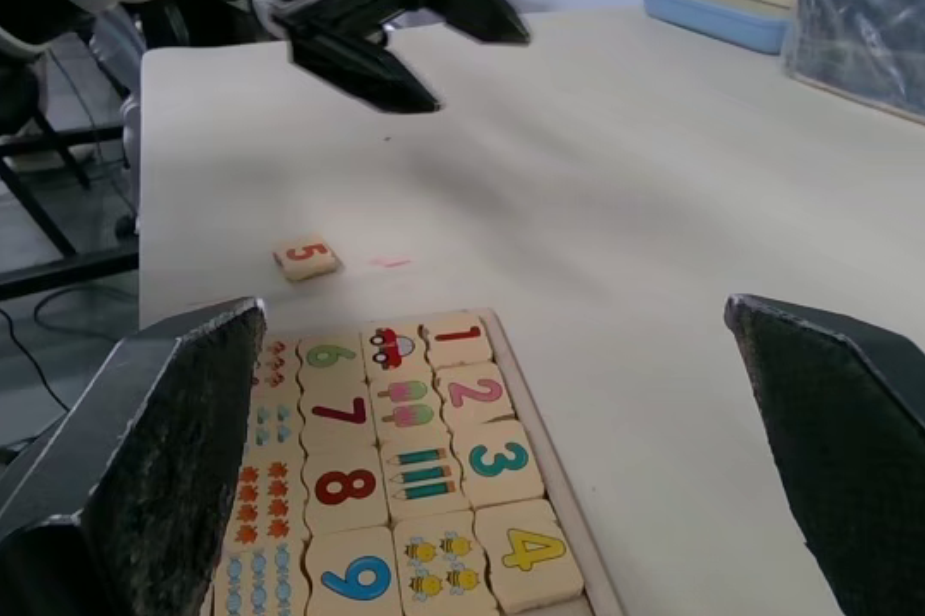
will need to grip the small wooden tile @ (532, 567), how wide is it
=> 0.025 metres
Please report the distance between the lens and the small wooden tile @ (532, 567).
=> 0.207 metres
